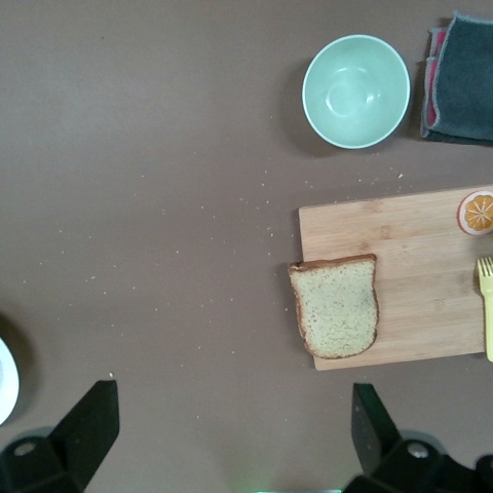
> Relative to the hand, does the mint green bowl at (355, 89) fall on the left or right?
right
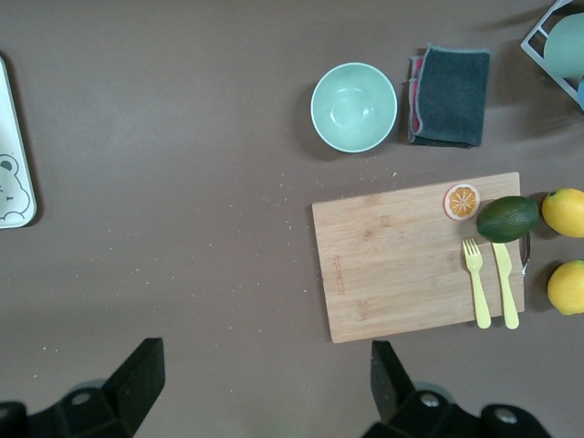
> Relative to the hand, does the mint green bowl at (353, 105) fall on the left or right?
right
